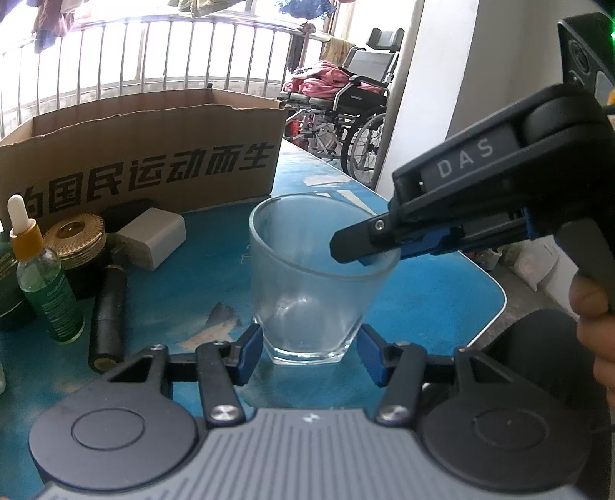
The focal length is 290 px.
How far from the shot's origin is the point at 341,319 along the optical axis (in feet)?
0.429

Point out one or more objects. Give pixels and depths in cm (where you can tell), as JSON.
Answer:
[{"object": "cardboard box", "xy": [146, 162], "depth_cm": 22.0}, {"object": "blue tabletop", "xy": [423, 300], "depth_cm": 24.2}, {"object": "glass tumbler", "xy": [315, 281]}]

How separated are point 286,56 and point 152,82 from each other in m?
1.011

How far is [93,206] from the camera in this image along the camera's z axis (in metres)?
0.207

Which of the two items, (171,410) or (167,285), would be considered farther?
(167,285)

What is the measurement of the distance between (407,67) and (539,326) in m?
1.416

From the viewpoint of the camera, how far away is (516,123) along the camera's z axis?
62mm

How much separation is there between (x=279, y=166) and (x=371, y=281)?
1.264ft

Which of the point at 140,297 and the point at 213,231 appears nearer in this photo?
the point at 140,297

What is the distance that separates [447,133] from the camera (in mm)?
1019

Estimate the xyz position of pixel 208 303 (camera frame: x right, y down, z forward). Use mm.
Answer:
(-74, 29, 196)

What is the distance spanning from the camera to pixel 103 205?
214 mm

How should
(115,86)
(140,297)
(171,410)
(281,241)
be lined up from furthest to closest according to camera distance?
(115,86), (140,297), (281,241), (171,410)

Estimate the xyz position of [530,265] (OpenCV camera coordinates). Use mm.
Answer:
(1264, 14, 1295)

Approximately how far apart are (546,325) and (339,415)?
289 millimetres

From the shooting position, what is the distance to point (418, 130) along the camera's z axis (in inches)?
45.47

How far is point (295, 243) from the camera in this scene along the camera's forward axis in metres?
0.159

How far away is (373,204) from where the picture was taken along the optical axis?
1.295 feet
